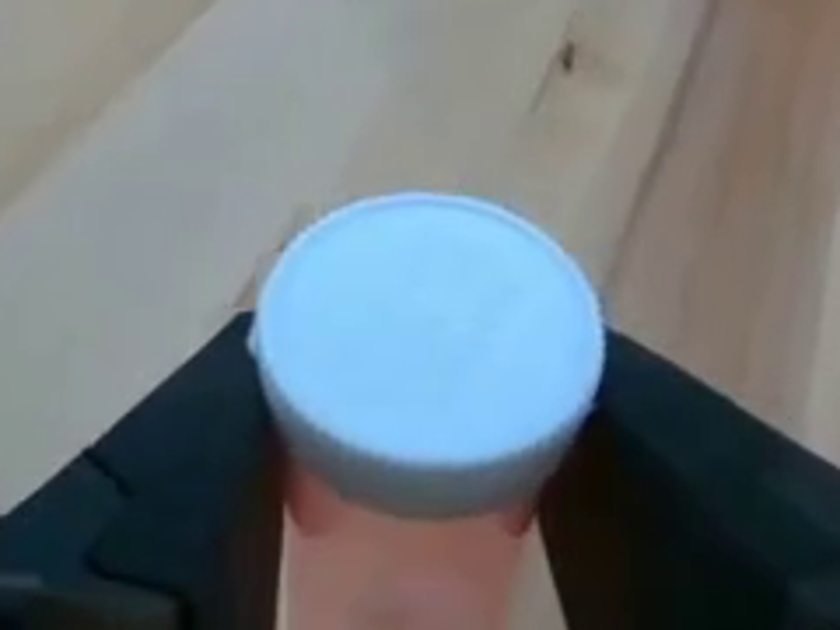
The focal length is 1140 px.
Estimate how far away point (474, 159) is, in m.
0.215
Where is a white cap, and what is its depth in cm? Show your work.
Location: (428, 323)
Endpoints: (257, 355), (603, 355)
Apparent size = 603 − 257 = 346 px
True size ≈ 2.5 cm
Distance = focal length × true size / apparent size = 1140 × 2.5 / 346 = 8.2 cm
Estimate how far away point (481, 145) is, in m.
0.218
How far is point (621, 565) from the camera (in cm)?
7.8
